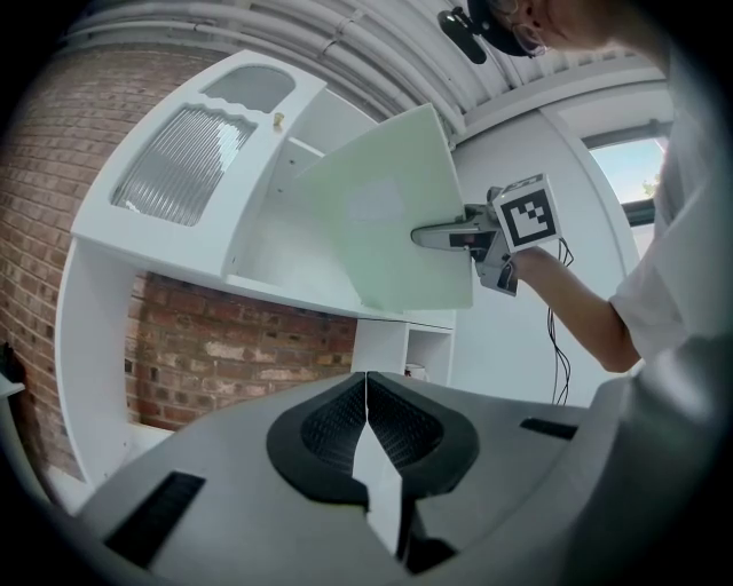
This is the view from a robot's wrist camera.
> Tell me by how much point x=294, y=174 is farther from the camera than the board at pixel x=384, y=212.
13.5cm
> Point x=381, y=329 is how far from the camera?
51.1cm
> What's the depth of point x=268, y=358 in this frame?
50.3cm
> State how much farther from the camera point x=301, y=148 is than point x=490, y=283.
7.6cm
